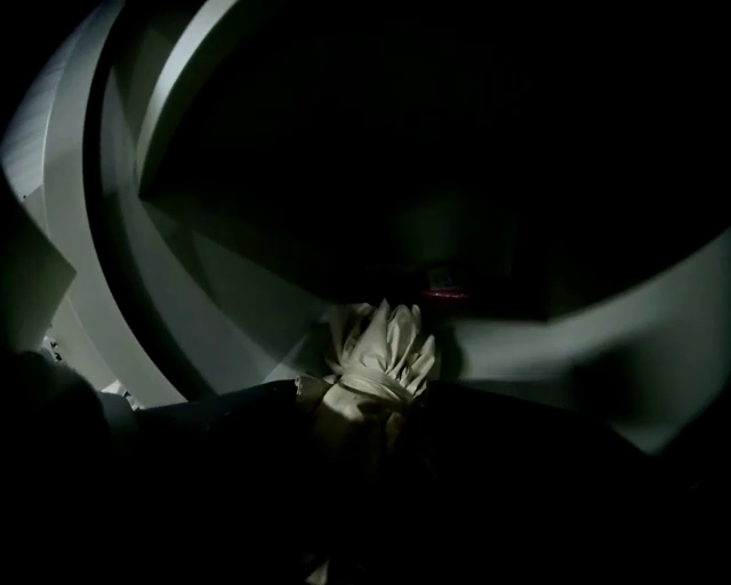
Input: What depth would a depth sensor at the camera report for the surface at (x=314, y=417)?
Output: ~0.080 m
